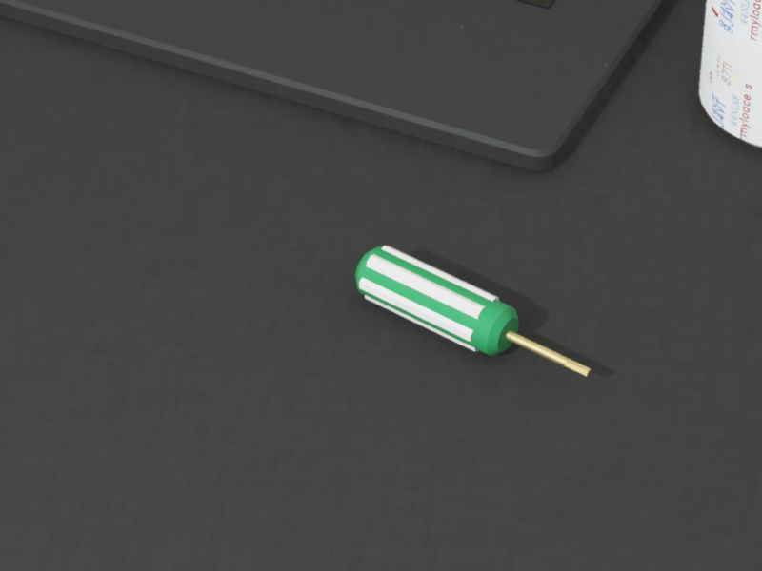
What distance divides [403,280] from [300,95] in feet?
0.483

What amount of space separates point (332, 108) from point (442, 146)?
0.176 ft

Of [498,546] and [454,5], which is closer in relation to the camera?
[498,546]

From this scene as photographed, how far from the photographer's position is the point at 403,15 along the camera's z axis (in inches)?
39.41

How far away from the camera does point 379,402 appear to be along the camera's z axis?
2.740 feet

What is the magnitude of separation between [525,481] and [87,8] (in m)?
0.349

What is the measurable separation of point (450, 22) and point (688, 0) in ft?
0.385

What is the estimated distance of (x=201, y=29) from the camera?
998mm

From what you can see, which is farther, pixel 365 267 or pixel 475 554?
pixel 365 267

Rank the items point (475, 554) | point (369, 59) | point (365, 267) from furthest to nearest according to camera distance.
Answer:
1. point (369, 59)
2. point (365, 267)
3. point (475, 554)

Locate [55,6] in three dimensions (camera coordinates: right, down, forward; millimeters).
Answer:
(-153, -131, 1015)

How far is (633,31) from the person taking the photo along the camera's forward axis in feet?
3.236

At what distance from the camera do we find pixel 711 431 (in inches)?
32.21

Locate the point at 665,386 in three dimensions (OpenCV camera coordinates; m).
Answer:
(0.110, 0.039, 0.836)

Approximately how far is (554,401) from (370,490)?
8.3cm

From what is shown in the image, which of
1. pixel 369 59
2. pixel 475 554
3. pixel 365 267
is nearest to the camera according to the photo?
pixel 475 554

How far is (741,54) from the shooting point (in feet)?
2.983

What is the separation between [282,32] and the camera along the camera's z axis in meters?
0.994

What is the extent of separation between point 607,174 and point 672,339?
0.104m

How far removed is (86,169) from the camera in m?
0.945

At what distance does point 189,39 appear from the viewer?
3.257 feet

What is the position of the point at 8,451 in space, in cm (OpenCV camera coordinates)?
(-14.2, 6.3, 82.2)
